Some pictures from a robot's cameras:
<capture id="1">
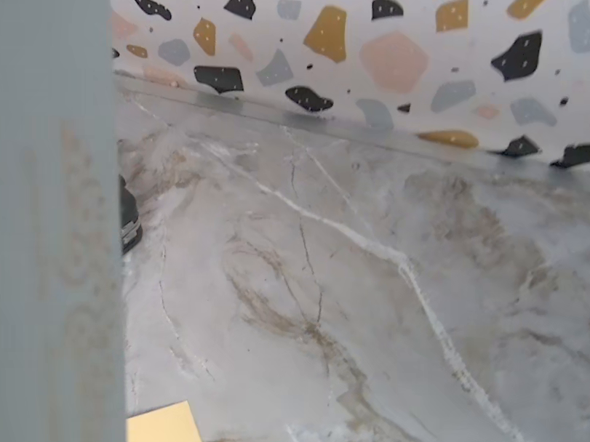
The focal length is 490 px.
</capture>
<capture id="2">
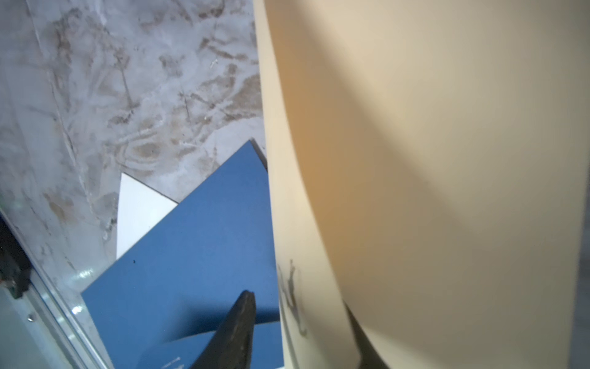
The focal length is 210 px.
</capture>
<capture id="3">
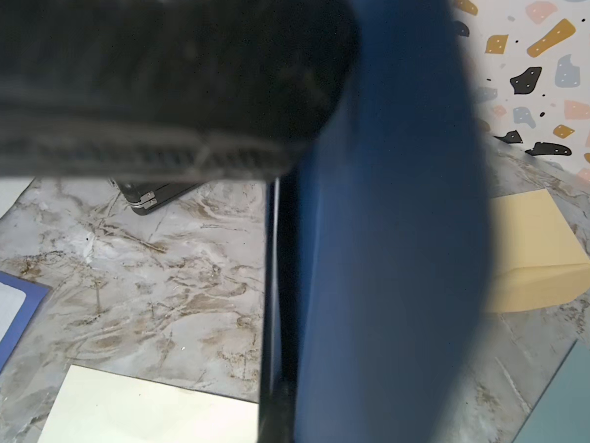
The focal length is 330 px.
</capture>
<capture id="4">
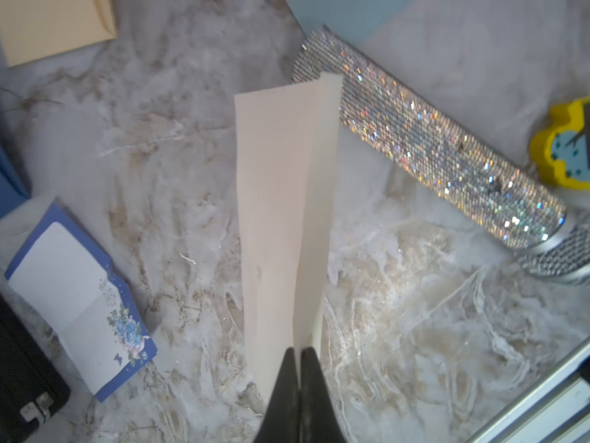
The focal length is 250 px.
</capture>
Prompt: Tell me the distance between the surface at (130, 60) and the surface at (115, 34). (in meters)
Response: Best guess: 0.020m.

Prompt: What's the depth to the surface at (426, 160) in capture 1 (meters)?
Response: Depth: 0.539m.

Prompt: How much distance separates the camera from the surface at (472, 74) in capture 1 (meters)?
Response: 0.516m or so.

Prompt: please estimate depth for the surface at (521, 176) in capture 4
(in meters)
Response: Roughly 0.143m from the viewpoint.

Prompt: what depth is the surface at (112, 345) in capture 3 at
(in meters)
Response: Close to 0.332m.

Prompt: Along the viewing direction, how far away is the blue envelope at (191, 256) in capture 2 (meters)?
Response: The camera is 0.136m from the blue envelope at (191, 256) in capture 2.

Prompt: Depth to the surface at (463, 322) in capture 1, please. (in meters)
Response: 0.444m.

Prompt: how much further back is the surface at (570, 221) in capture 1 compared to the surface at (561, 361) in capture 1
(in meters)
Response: The gap is 0.074m.

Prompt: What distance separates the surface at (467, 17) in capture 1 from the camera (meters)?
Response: 0.481m, roughly.

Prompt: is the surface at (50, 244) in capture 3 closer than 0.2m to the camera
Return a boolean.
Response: False

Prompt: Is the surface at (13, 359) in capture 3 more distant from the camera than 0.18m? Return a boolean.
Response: True

